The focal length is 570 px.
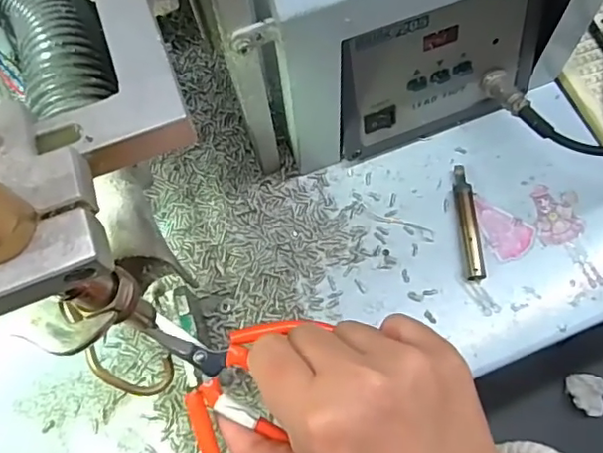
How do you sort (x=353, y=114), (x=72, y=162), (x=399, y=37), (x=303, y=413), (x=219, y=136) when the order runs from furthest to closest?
(x=219, y=136)
(x=353, y=114)
(x=399, y=37)
(x=303, y=413)
(x=72, y=162)

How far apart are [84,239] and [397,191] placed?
0.809 ft

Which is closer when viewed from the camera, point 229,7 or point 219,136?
point 229,7

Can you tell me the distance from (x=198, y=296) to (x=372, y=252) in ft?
0.34

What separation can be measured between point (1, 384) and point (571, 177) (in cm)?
35.3

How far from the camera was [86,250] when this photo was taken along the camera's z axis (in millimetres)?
138

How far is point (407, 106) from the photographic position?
1.112ft

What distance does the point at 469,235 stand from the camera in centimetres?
33.3

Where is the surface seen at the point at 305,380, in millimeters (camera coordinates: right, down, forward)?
(2, 54, 210)

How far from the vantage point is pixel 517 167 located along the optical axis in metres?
0.36

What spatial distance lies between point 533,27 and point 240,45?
19.2 cm

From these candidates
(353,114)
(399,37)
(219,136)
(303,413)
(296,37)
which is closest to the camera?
(303,413)

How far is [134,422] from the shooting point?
12.68 inches

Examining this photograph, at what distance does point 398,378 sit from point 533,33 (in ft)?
0.76

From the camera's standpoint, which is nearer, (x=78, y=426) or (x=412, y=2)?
(x=412, y=2)

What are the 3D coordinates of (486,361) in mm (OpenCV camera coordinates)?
(103, 74, 320)

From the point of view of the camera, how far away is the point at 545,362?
40.89 inches

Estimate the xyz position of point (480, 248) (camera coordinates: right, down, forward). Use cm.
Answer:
(10.5, 1.2, 33.3)

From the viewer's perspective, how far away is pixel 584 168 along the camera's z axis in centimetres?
35.1

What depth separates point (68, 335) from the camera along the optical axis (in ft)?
0.63

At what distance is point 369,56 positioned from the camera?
298mm

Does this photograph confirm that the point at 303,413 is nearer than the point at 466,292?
Yes

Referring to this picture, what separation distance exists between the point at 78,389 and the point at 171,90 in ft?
0.75
